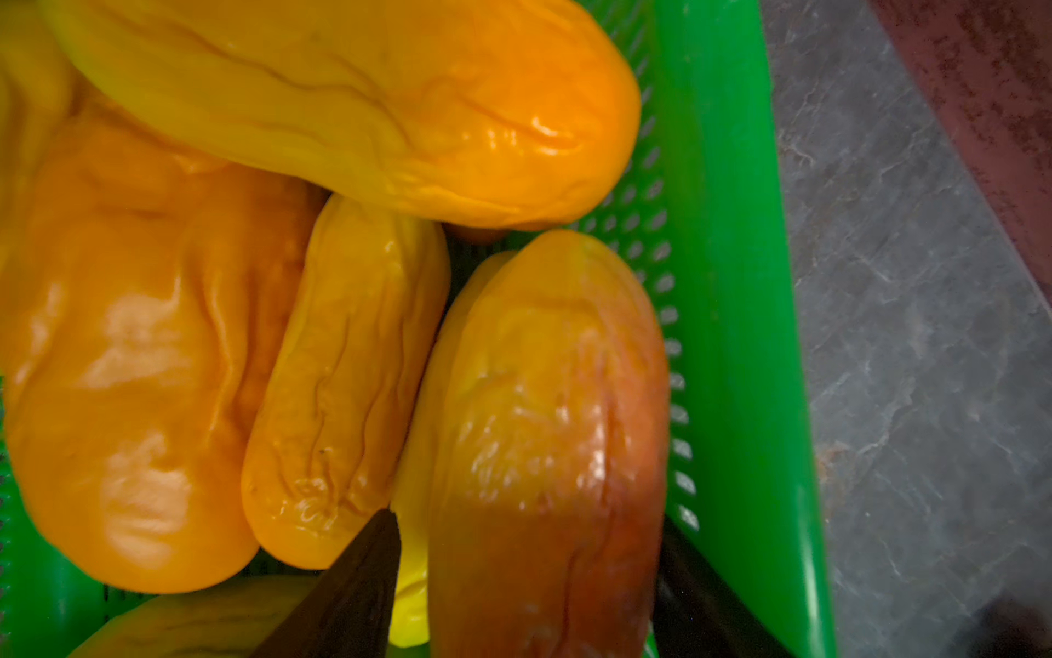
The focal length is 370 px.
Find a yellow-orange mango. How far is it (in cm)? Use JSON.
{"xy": [455, 111], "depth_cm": 7.0}
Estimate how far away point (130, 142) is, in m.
0.093
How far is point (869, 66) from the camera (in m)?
0.195
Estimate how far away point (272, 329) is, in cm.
10.9
